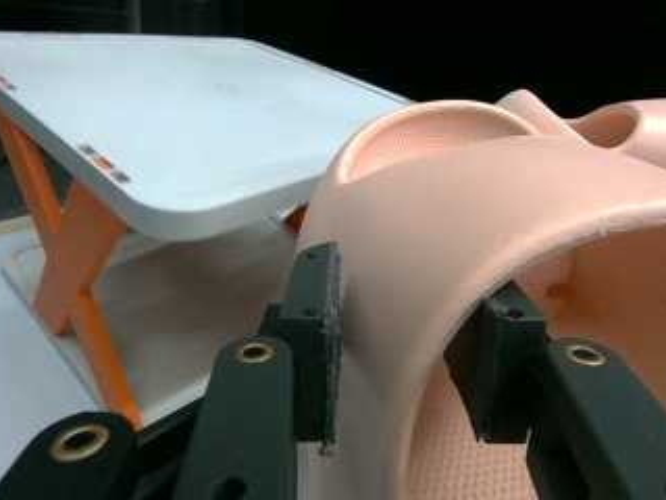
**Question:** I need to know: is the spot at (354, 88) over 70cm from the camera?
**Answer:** Nope.

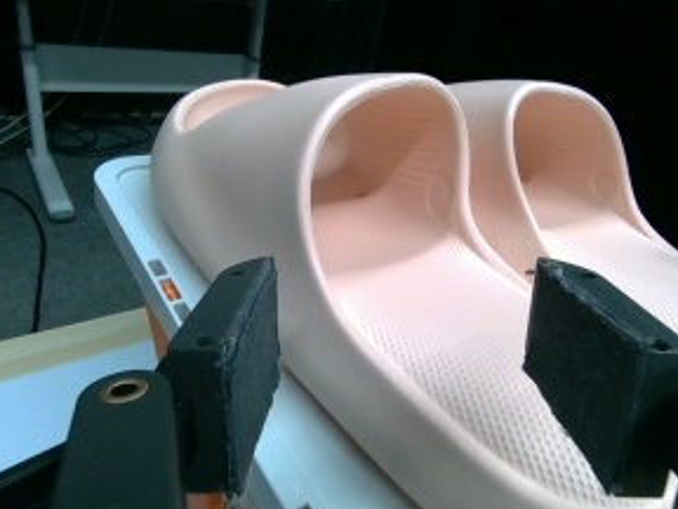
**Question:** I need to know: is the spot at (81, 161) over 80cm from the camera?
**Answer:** Yep.

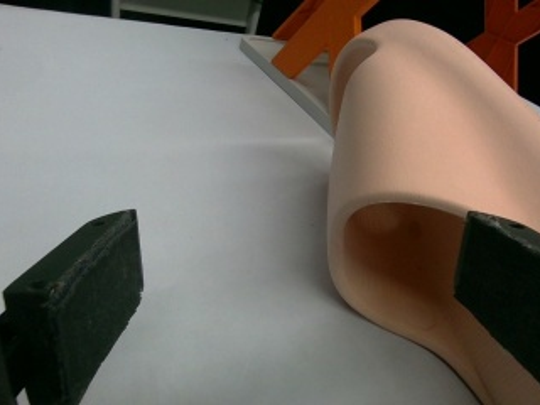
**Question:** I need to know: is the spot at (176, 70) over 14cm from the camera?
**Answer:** Yep.

